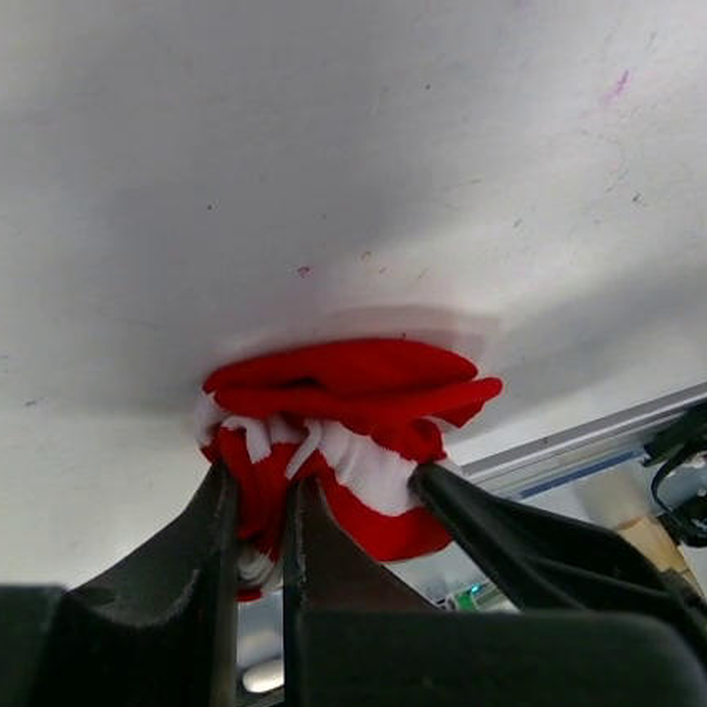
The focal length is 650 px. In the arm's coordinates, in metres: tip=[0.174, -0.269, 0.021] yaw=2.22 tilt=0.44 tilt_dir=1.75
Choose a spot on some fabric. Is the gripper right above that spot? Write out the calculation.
Fabric: pixel (350, 414)
Where the gripper would land: (244, 414)
Error right in the image ~ 0.020 m
Error up in the image ~ 0.012 m
Image right, in the arm's axes = (cos(yaw), sin(yaw)) = (cos(2.22), sin(2.22)) = (-0.605, 0.797)
Image up, in the arm's axes = (-sin(yaw), cos(yaw)) = (-0.797, -0.605)
Move = error right * image right + error up * image up = 0.020 * (-0.605, 0.797) + 0.012 * (-0.797, -0.605) = (-0.022, 0.009) m
Goal = tip + move = (0.174, -0.269) + (-0.022, 0.009) = (0.152, -0.260) m
Distance to move = sqrt((-0.022)**2 + 0.009**2) = 0.024 m
Lined up (within 0.02 m)? 0.024 >= 0.02, so no
